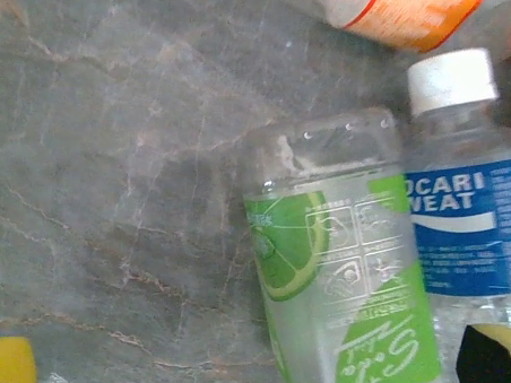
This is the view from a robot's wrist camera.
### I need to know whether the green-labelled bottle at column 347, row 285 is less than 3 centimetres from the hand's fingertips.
no

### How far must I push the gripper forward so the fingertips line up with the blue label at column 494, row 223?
2.5 inches

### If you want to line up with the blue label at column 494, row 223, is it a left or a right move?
right

